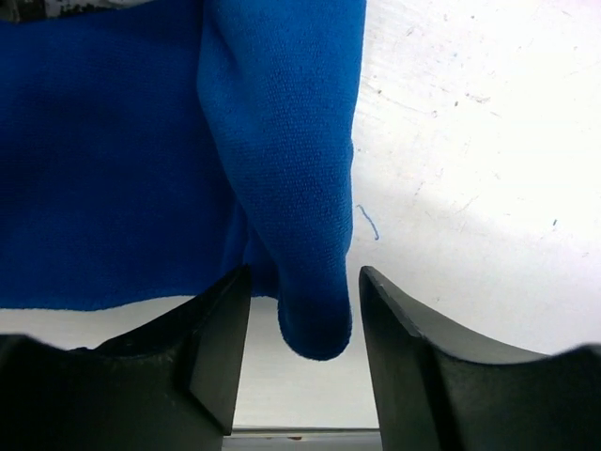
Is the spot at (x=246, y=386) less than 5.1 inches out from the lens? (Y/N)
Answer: N
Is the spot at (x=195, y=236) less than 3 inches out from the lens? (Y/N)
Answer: N
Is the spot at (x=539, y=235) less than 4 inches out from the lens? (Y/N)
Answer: N
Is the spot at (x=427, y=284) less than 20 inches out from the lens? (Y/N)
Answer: Y
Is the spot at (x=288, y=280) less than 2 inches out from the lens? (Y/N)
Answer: N
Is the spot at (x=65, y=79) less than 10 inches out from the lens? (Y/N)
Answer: Y
